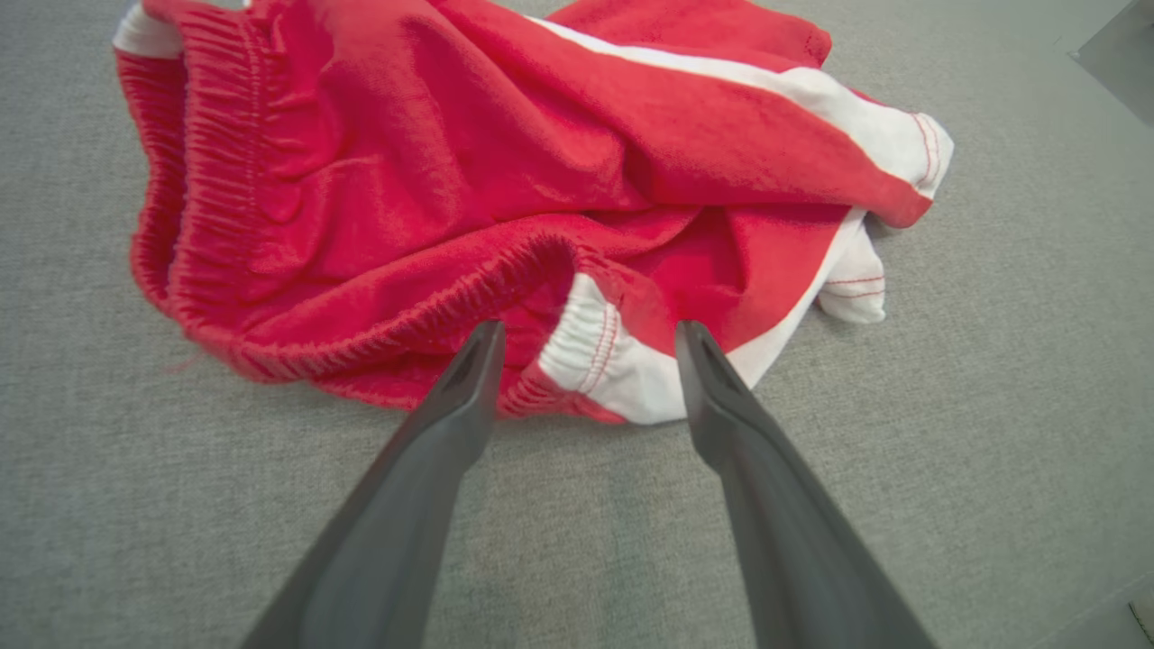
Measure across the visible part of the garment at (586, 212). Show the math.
Physical span ≈ 27.5 cm
Endpoints: (141, 212), (926, 212)
Apparent span = 926 − 141 = 785 px
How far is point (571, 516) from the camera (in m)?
0.13
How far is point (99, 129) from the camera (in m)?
0.15
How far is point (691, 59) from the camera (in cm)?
13.8
